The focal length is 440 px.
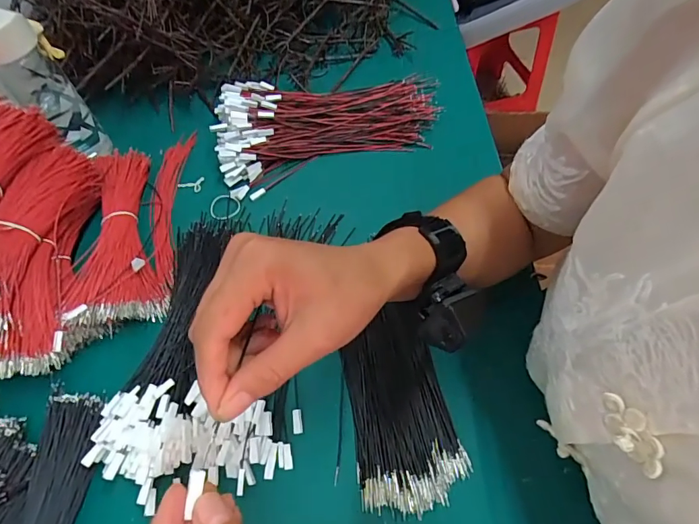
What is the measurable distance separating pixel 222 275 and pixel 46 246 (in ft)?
1.029

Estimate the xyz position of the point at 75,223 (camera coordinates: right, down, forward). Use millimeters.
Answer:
(-297, -42, 455)

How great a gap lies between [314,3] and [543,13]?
0.870m

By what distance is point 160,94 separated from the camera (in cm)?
57.1

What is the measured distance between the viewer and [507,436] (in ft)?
1.234

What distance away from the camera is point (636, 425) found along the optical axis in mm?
247

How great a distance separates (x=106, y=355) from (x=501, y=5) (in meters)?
1.240

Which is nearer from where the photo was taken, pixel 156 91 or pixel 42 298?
pixel 42 298

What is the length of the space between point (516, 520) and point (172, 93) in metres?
0.601

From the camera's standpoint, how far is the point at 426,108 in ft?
1.823

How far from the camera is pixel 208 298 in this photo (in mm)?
215

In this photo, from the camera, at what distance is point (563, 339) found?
300 mm

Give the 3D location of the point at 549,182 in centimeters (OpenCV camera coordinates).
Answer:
(14.2, -5.8, 32.3)

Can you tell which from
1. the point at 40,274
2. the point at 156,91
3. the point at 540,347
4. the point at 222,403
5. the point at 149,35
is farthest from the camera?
the point at 156,91

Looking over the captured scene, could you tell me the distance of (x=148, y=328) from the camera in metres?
0.455

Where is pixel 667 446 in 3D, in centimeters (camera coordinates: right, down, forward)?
(15.8, 9.2, 23.4)

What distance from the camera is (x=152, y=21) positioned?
49.7 centimetres

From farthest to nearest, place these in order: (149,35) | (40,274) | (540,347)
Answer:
(149,35), (40,274), (540,347)

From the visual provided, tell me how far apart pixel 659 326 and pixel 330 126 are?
0.405 metres

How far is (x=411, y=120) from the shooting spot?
0.550 metres

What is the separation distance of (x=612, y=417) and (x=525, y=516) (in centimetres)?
14.2

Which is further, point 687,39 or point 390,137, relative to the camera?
point 390,137

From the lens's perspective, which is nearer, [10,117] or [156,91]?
[10,117]
